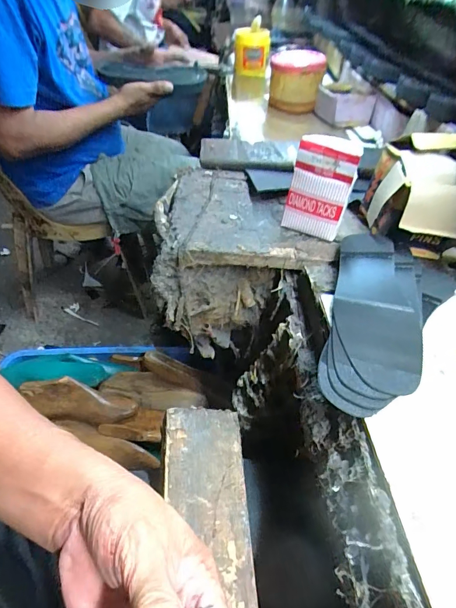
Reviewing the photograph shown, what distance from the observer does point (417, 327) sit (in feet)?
1.198

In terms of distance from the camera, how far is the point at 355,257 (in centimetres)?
43.8

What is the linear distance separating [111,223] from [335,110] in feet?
1.902

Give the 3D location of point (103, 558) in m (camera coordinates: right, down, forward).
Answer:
(-0.069, 0.140, 0.207)

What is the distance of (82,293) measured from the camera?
1.368 m

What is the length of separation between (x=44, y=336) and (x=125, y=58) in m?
0.833

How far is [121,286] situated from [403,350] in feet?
3.963

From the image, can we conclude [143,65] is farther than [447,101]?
Yes

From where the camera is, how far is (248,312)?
1.804 ft

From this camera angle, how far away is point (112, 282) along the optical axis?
1.445 metres

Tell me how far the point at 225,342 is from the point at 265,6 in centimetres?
216.2

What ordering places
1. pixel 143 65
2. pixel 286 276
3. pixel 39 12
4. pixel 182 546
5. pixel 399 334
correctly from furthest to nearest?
pixel 143 65, pixel 39 12, pixel 286 276, pixel 399 334, pixel 182 546

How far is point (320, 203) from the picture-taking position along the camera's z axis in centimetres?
46.8

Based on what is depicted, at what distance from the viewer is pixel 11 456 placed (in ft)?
0.876

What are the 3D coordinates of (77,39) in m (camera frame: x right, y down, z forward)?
(-0.337, -0.593, 0.845)

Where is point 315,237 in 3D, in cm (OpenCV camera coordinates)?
(11.5, -8.8, 49.8)

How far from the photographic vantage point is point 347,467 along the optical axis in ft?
0.990

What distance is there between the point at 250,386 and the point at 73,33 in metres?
0.834

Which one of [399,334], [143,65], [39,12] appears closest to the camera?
[399,334]

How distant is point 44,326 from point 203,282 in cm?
98.3

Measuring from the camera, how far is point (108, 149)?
87.6 cm

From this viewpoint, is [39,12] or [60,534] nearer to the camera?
[60,534]

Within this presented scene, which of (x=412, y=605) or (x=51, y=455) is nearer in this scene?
(x=412, y=605)
